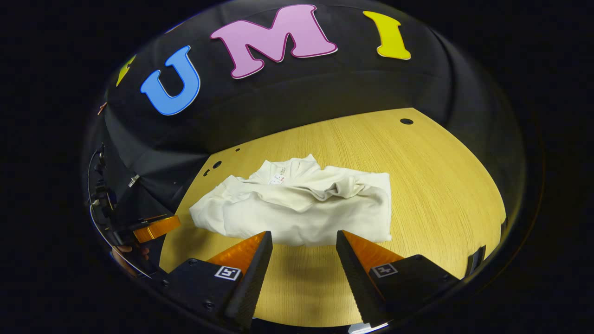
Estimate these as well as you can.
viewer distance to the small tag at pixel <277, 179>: 409 mm.
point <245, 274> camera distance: 70 mm.
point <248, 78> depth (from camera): 391 mm.
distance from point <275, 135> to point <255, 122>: 117 mm.
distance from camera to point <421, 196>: 230 mm.
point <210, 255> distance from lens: 266 mm.
